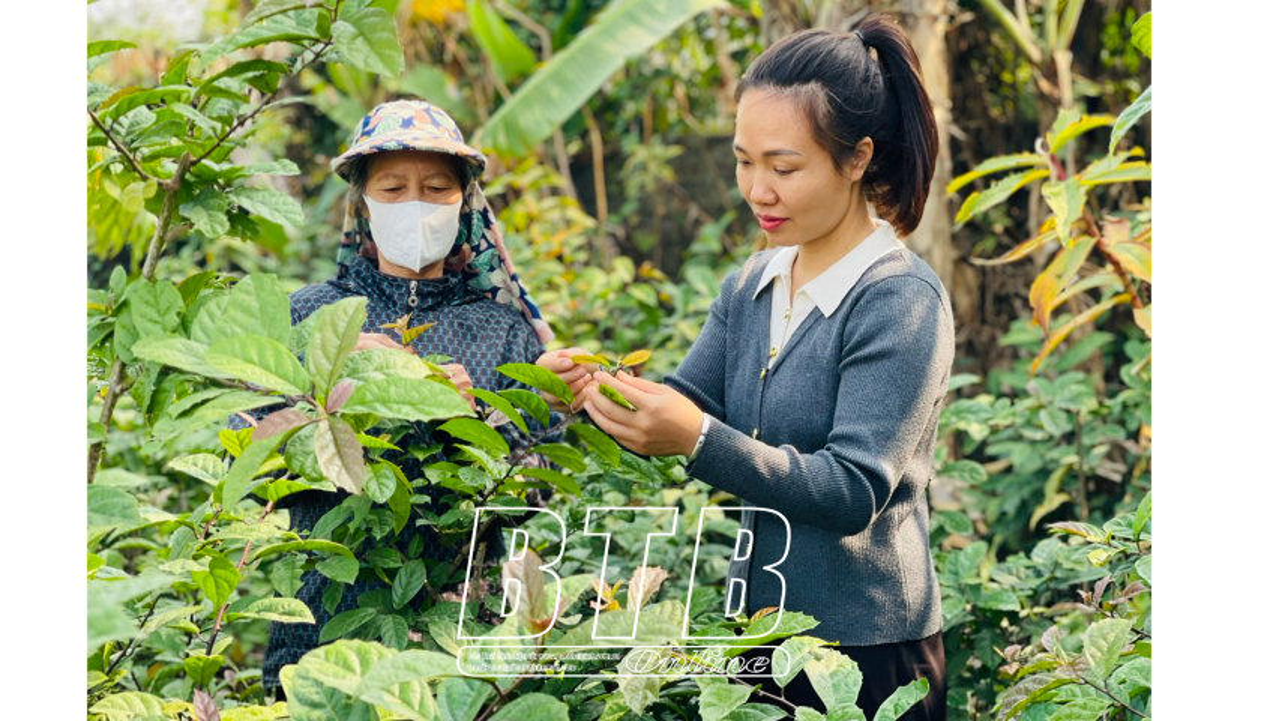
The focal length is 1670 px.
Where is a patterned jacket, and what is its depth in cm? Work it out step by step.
Location: (454, 338)
Edges: (270, 690), (460, 275)
Size in the image = sqrt((460 - 270)**2 + (690 - 275)**2) = 456 px
Real size ~ 68.5 cm
Depth = focal length * real size / size in the image = 1670 * 68.5 / 456 = 250.9 cm
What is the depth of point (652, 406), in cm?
204.3
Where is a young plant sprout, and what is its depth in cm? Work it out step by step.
Location: (614, 370)
Edges: (571, 359), (652, 356)
Size in the image = sqrt((652 - 571)**2 + (359 - 356)**2) = 81 px
Real size ~ 10.2 cm
Depth = focal length * real size / size in the image = 1670 * 10.2 / 81 = 210.3 cm
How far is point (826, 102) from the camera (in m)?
2.14
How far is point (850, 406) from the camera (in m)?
2.10
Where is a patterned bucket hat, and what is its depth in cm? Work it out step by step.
Location: (476, 212)
Edges: (371, 113), (548, 341)
Size in the image = sqrt((548 - 371)**2 + (341 - 113)**2) = 289 px
Real size ~ 44.5 cm
Depth = focal length * real size / size in the image = 1670 * 44.5 / 289 = 257.1 cm
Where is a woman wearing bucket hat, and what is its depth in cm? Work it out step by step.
Location: (422, 281)
Edges: (282, 696), (449, 119)
Size in the image = sqrt((449 - 282)**2 + (696 - 119)**2) = 601 px
Real size ~ 90.7 cm
Depth = focal length * real size / size in the image = 1670 * 90.7 / 601 = 252.0 cm
